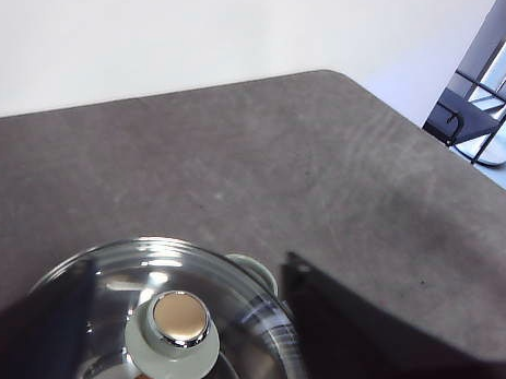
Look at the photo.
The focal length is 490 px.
What two moves in the plane normal to the approach direction would put the TCP in line with the lid (millimetres)? Format: JSON Use signs: + is right and down.
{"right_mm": -8, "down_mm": 149}
How far ahead of the fingertips, along the approach axis, is the lid (millimetres)? Format: JSON
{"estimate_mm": 179}
